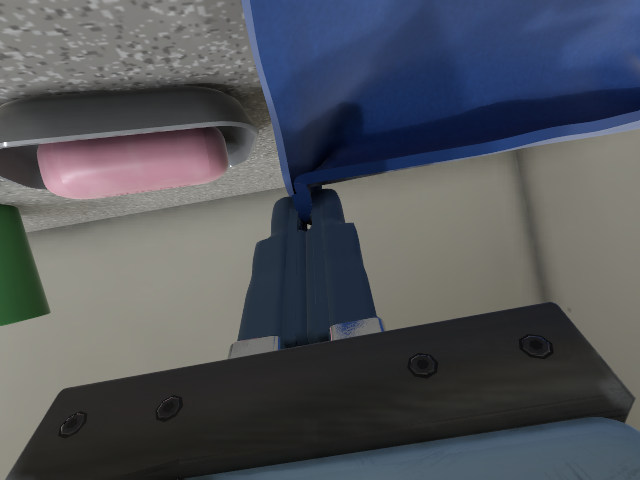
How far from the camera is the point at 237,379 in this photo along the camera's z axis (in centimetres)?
6.5

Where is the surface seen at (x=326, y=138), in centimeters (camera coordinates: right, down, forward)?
(0.3, -4.4, 16.0)

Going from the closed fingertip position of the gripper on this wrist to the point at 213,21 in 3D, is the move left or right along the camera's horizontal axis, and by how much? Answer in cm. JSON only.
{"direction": "left", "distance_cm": 3.4}

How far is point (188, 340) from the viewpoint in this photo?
505 mm

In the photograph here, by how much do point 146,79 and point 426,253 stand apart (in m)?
0.478

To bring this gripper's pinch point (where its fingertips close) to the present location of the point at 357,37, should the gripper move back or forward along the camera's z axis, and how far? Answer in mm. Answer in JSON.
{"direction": "back", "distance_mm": 24}

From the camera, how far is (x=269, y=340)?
82mm

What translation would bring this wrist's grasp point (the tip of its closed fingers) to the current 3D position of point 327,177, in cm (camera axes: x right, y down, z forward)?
(0.6, -1.6, -1.5)

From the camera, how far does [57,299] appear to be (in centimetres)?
48.0

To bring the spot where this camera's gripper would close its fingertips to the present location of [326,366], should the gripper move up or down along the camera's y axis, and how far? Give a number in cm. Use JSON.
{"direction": "down", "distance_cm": 2.9}

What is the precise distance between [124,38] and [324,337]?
12.5 centimetres

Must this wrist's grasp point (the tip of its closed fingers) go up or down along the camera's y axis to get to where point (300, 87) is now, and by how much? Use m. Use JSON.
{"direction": "up", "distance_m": 0.045}

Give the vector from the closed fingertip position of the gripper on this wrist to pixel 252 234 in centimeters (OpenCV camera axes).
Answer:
(-9.2, -0.1, 37.0)

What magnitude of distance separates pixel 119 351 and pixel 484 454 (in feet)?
1.780

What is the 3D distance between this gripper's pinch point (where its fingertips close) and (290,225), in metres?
0.028

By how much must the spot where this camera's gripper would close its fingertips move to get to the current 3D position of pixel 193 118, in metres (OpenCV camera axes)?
(-0.052, -0.046, 0.008)

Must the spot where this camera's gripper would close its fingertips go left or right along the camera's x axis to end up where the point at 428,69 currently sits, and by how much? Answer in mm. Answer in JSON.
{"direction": "right", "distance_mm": 51}

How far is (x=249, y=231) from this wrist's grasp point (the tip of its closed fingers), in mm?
381

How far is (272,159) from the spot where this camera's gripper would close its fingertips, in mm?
212

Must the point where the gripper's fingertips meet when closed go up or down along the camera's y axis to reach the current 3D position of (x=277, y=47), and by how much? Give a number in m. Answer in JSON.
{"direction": "up", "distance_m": 0.050}
